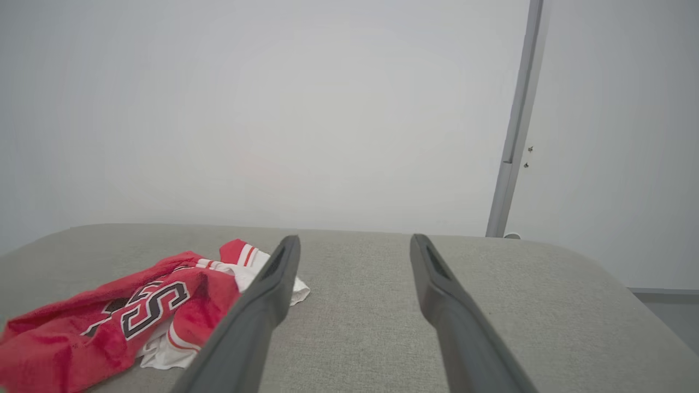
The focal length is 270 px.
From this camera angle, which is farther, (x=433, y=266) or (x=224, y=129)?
(x=224, y=129)

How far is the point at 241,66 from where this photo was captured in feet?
1.869

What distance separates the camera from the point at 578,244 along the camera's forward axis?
714 millimetres

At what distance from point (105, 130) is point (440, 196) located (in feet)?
2.696

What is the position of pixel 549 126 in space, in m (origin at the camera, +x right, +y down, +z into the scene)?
(0.455, -0.155, 0.610)

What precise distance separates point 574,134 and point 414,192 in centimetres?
38.4

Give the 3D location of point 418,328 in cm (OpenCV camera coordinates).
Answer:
(7.5, 14.4, 29.3)

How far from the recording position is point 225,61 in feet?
1.866

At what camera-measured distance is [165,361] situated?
0.259 meters

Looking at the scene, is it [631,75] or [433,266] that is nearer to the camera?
[433,266]

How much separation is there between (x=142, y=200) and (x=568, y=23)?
1.061 meters

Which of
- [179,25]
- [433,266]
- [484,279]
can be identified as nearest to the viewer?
[433,266]

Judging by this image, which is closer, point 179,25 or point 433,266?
point 433,266

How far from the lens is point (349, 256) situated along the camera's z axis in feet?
1.372

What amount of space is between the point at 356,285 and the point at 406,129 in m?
0.368

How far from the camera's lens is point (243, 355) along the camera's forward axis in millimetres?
66

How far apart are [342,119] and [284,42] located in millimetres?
190

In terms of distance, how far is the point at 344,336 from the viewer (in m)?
0.284

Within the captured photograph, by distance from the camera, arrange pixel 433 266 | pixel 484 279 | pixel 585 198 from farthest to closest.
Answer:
pixel 585 198, pixel 484 279, pixel 433 266

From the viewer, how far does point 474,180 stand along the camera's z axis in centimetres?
62.0

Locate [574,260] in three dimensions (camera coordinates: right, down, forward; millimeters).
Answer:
(365, 105, 434)

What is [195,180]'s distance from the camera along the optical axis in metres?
0.675

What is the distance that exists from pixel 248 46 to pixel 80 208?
2.180ft
